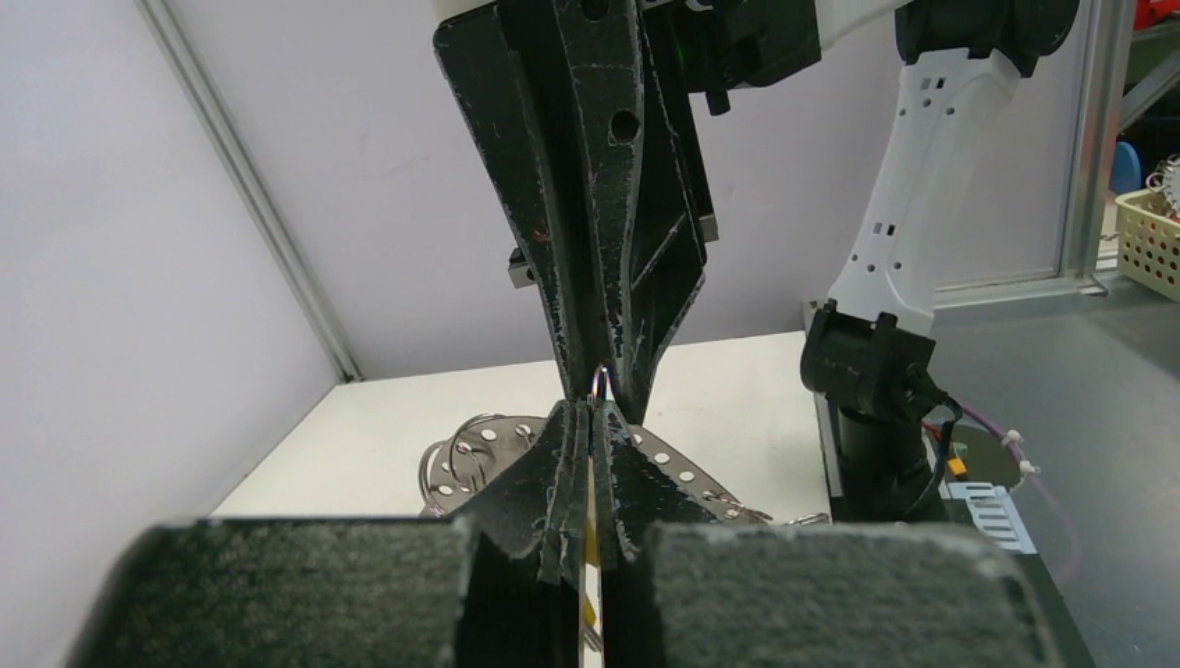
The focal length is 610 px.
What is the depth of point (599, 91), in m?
0.16
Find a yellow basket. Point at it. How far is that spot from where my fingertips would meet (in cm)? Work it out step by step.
Where the fingertips would meet: pixel (590, 414), depth ≈ 14.9 cm
Yellow basket: pixel (1148, 230), depth ≈ 60.3 cm
Ahead = object depth - fingertip depth = 60.3 - 14.9 = 45.4 cm
Right of the fingertips ≈ 56.0 cm
Down from the fingertips ≈ -12.9 cm
Distance = sqrt(ahead^2 + right^2 + down^2) = sqrt(45.4^2 + 56.0^2 + (-12.9)^2) = 73.2 cm
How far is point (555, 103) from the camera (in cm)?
16.9
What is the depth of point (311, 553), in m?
0.03
